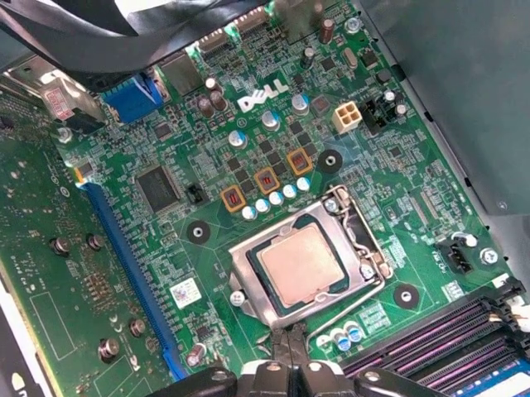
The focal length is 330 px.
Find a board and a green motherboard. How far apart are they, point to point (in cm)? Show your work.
Board: pixel (412, 202), depth ≈ 16.1 cm
Green motherboard: pixel (179, 152), depth ≈ 16.8 cm
Difference in the image plane ≈ 11.9 cm
Depth difference = 16.8 - 16.1 = 0.7 cm
Distance = √(difference in the image plane² + depth difference²) = √(11.9² + 0.7²) = 11.9 cm
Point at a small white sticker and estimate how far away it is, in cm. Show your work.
Location: (185, 293)
Opposite edges: (174, 299), (197, 287)
Apparent size = √((197 - 174)² + (299 - 287)²) = 26 px
Physical size ≈ 1.3 cm
Distance from the camera = focal length × physical size / apparent size = 330 × 1.3 / 26 = 16.5 cm
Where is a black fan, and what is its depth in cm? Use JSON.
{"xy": [100, 43], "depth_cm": 10.4}
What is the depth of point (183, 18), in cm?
11.6
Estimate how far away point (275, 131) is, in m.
0.166
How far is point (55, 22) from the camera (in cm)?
9.2
